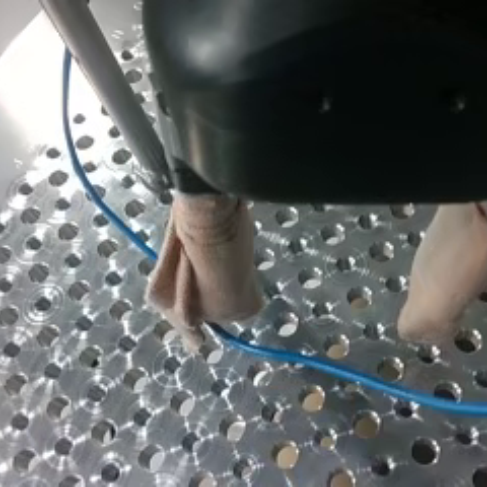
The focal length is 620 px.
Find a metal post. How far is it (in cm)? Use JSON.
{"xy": [143, 145], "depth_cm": 23.7}
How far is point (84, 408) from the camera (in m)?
0.217
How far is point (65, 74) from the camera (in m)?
0.289
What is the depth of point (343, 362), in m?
0.212
